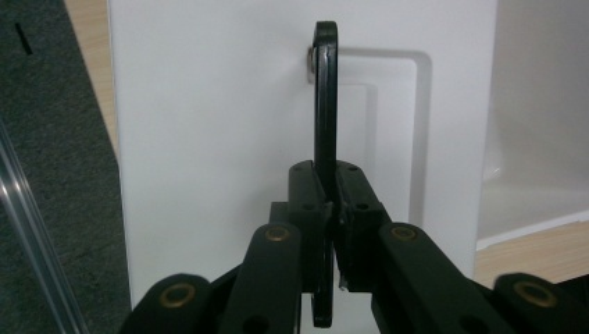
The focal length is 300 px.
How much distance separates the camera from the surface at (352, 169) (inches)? It's about 4.3 in away.
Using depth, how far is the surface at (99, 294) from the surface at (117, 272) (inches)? Close to 3.8 in.
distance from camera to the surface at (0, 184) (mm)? Roughly 884 mm from the viewpoint.
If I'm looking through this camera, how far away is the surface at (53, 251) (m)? 0.959 m, roughly.
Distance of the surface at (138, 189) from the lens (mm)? The surface at (138, 189) sits about 167 mm away.
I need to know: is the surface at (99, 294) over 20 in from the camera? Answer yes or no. Yes
